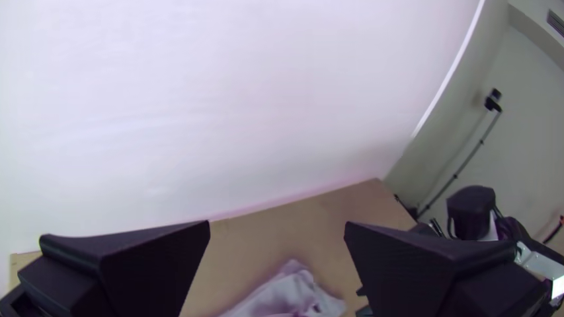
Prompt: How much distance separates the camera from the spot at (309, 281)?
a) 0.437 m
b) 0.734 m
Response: a

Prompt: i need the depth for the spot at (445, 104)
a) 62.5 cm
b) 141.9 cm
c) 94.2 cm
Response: c

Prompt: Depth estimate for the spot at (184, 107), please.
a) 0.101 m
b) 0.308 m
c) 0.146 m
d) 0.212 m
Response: b

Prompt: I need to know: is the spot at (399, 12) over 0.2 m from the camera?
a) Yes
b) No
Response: a

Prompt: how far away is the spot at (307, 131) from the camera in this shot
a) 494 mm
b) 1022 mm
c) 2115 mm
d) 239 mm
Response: a

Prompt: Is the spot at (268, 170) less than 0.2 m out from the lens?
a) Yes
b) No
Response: b

